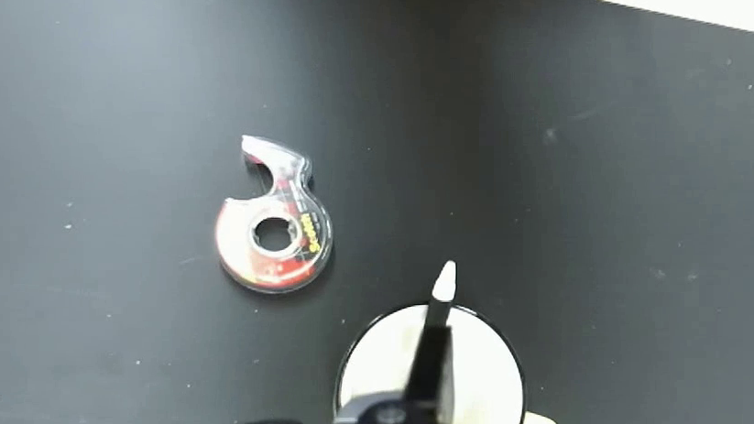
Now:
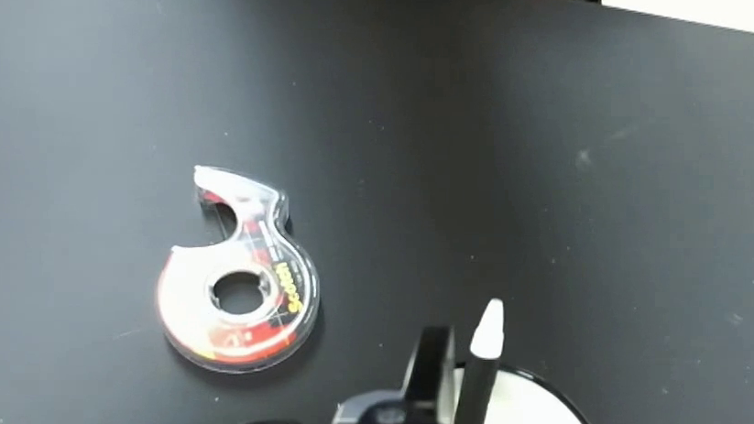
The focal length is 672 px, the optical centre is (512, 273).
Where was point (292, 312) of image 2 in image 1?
[312, 252]
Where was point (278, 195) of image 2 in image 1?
[303, 160]
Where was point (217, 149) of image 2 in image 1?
[256, 119]
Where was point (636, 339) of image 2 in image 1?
[576, 285]
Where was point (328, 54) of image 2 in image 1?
[346, 39]
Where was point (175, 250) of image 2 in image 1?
[228, 201]
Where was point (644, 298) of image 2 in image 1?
[587, 254]
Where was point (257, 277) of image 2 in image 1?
[287, 223]
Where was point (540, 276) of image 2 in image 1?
[504, 231]
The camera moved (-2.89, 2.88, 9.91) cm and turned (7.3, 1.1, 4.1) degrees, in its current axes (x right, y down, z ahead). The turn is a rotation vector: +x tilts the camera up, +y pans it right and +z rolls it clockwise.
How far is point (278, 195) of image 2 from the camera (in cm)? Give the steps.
In image 1: (303, 160)
Lens distortion: small
With the camera's turn undone = (303, 160) rotated by (-7.3, -1.1, -4.1) degrees = (287, 262)
Parallax in y = 262 - 195 = 67 px
Pixels from centre = 262 - 273 = -11 px
Depth = (focal length * move down - pixels from centre * move ahead) / parallax = (672 * 2.88 - (-11) * 9.91) / 67 = (1935.36 - (-109.01)) / 67 = 2044.37 / 67 = 30.5 cm
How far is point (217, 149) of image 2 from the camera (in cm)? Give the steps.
In image 1: (256, 119)
Lens distortion: small
With the camera's turn undone = (256, 119) rotated by (-7.3, -1.1, -4.1) degrees = (239, 225)
Parallax in y = 225 - 149 = 76 px
Pixels from centre = 225 - 273 = -48 px
Depth = (focal length * move down - pixels from centre * move ahead) / parallax = (672 * 2.88 - (-48) * 9.91) / 76 = (1935.36 - (-475.68)) / 76 = 2411.04 / 76 = 31.7 cm
